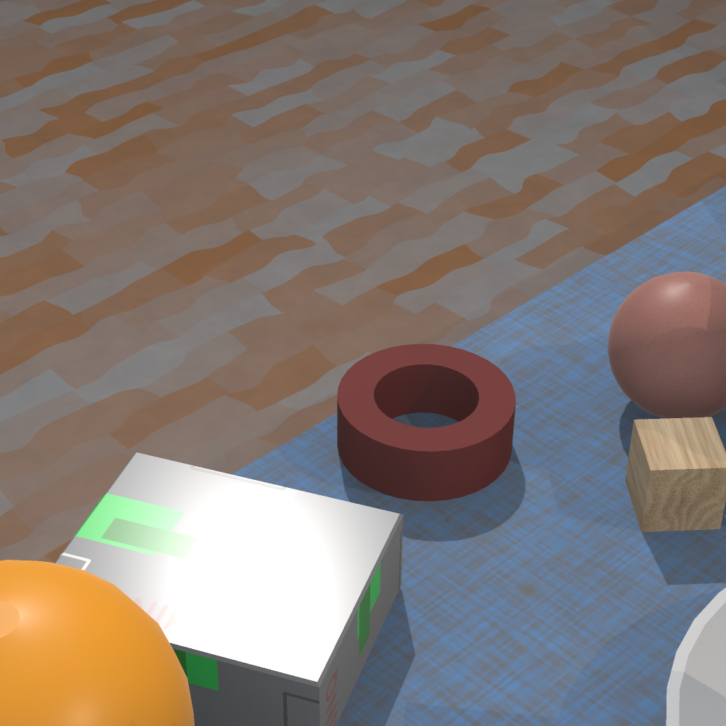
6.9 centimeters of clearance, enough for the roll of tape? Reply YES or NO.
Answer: YES
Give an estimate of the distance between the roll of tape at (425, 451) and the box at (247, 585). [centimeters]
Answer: approximately 8.1 centimeters
